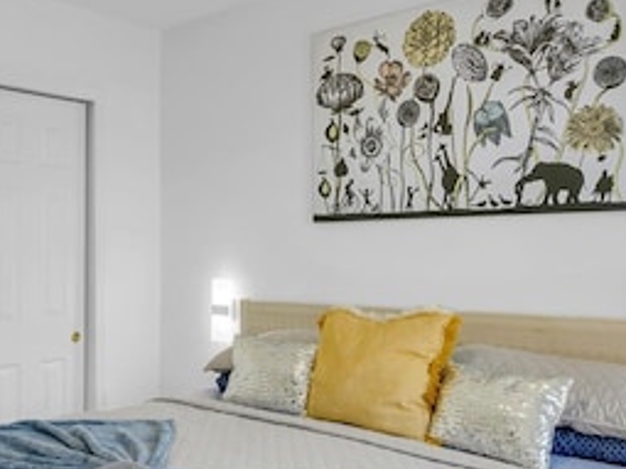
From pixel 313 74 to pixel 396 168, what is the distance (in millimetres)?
596

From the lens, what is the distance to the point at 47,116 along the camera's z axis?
3.47m

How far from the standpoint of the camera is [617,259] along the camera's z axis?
261cm

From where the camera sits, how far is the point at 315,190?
132 inches

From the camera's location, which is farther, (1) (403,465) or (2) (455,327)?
(2) (455,327)

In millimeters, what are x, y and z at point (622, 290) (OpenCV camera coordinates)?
(948, 182, 2593)

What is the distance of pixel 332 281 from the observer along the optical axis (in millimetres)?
3278

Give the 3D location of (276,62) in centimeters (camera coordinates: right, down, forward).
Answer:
(-18, -78, 351)

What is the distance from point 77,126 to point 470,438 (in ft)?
7.82

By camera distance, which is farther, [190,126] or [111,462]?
[190,126]

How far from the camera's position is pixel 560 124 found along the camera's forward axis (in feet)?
8.88

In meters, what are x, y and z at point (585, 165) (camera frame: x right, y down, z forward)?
(0.86, -0.22, 2.66)

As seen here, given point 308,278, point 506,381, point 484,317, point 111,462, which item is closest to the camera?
point 111,462

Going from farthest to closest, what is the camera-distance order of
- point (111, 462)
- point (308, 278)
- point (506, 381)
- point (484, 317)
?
1. point (308, 278)
2. point (484, 317)
3. point (506, 381)
4. point (111, 462)

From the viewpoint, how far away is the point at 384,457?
2113 mm

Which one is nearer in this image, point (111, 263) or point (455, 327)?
point (455, 327)

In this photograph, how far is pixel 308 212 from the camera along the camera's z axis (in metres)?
3.37

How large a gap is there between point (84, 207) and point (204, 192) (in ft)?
1.96

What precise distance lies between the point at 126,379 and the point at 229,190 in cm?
108

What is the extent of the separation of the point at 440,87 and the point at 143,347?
6.37ft

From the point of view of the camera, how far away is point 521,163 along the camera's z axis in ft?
9.14

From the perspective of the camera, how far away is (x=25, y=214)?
3.37m

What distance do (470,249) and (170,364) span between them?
1716 mm
